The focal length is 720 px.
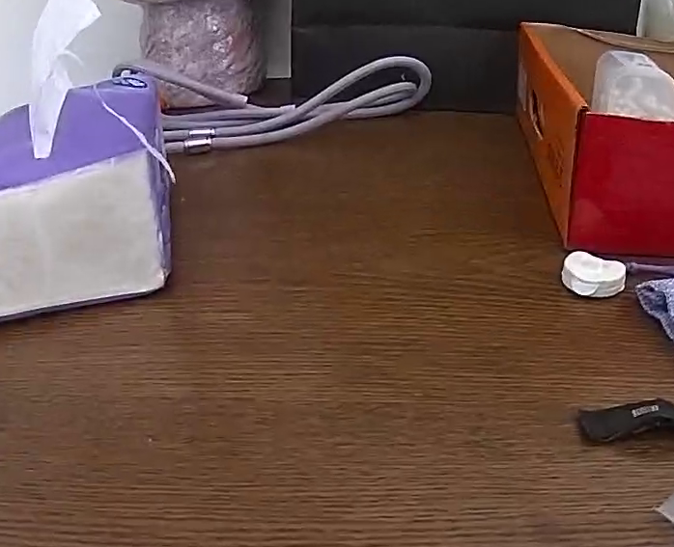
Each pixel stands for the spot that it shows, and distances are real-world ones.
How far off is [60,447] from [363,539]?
0.116 m

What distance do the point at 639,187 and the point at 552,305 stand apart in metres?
0.073

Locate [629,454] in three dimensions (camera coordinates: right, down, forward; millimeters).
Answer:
(94, 58, 213)

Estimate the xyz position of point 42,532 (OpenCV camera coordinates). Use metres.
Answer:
(-0.096, 0.075, 0.204)

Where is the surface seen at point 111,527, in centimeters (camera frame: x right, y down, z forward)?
(-7.2, 7.3, 20.4)

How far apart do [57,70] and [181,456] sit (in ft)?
0.547

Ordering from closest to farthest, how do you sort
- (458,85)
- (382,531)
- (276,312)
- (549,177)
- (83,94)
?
(382,531)
(276,312)
(83,94)
(549,177)
(458,85)

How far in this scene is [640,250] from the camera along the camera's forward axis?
32.5 centimetres

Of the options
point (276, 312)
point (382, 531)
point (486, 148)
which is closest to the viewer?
point (382, 531)

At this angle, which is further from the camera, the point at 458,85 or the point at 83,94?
the point at 458,85

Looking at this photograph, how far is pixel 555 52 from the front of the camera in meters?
0.495

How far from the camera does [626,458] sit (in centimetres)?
21.2

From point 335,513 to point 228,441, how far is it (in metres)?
0.050

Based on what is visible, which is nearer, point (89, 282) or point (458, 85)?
point (89, 282)

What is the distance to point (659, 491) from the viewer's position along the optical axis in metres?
0.197

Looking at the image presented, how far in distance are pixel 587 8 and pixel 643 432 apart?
14.78 inches

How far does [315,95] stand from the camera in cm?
49.3

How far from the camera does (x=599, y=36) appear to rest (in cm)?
48.5

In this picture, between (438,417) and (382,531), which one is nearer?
(382,531)

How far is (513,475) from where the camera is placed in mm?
210

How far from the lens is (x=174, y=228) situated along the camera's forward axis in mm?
381

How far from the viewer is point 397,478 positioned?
21.3cm

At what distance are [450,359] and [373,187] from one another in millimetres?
167
